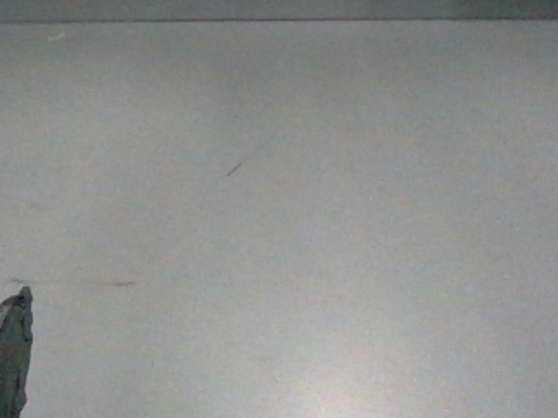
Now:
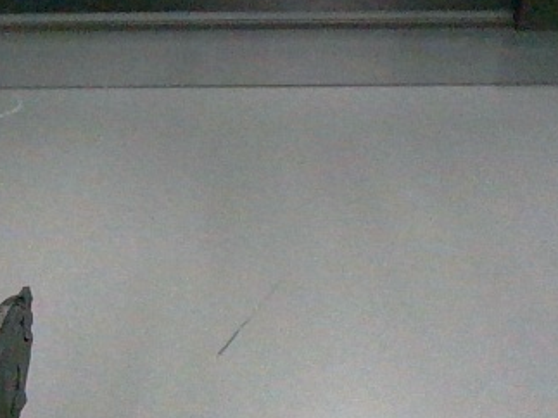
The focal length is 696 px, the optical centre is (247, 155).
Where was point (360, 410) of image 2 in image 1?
[341, 274]
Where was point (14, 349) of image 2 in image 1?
on the gripper
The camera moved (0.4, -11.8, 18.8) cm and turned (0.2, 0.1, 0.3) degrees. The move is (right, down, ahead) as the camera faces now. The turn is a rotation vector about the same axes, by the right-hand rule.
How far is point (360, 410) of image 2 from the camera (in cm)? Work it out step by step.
In image 1: (341, 274)
Lens distortion: small
With the camera's turn undone = (341, 274) rotated by (-0.2, -0.1, -0.3) degrees = (340, 276)
Parallax in y = 276 - 410 = -134 px
Pixels from centre = 276 - 155 = 121 px
Depth = (focal length * move down - pixels from centre * move ahead) / parallax = (696 * (-11.8) - 121 * 18.8) / (-134) = (-8212.8 - 2274.8) / (-134) = -10487.6 / (-134) = 78.3 cm
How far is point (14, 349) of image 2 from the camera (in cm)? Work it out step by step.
In image 1: it moves with the camera, so can't triangulate
Depth ≈ 9.2 cm
